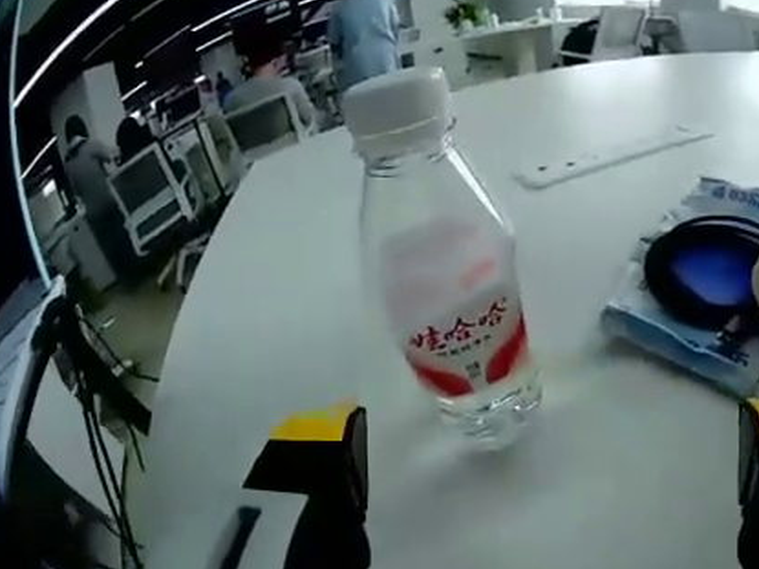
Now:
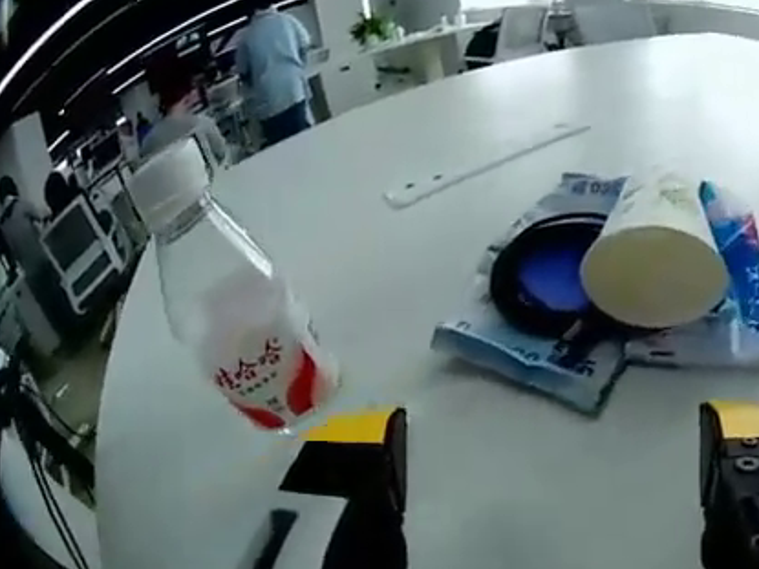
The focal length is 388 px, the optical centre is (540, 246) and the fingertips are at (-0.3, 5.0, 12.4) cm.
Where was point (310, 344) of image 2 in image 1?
[524, 309]
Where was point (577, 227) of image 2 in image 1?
[725, 229]
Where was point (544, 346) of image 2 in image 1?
[702, 336]
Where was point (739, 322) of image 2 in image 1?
out of view
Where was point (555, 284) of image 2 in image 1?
[710, 279]
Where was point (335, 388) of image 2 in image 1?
[529, 359]
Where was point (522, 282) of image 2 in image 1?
[677, 274]
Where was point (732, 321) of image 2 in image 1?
out of view
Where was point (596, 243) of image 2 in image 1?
out of view
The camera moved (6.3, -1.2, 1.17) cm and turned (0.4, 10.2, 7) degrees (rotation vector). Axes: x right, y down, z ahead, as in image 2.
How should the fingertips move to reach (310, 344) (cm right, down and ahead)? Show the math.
Match in image 1: (524, 309)
Lens distortion: too large to triangulate
Depth ≈ 13.0 cm
Right of the camera ≈ -9.1 cm
Down from the camera ≈ 3.9 cm
From the fingertips = (right, down, depth) - fingertips = (-9.1, 3.9, 13.0) - (-0.3, 5.0, 12.4) = (-8.8, -1.1, 0.6) cm
Between the fingers? no
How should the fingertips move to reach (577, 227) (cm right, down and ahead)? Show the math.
Match in image 1: (725, 229)
Lens distortion: too large to triangulate
Depth ≈ 29.2 cm
Right of the camera = (x - centre x) * depth / focal length = (577 - 540) * 29.2 / 388 = 2.8 cm
Down from the camera = (y - centre y) * depth / focal length = (227 - 246) * 29.2 / 388 = -1.4 cm
From the fingertips = (right, down, depth) - fingertips = (2.8, -1.4, 29.2) - (-0.3, 5.0, 12.4) = (3.1, -6.4, 16.8) cm
Between the fingers? no
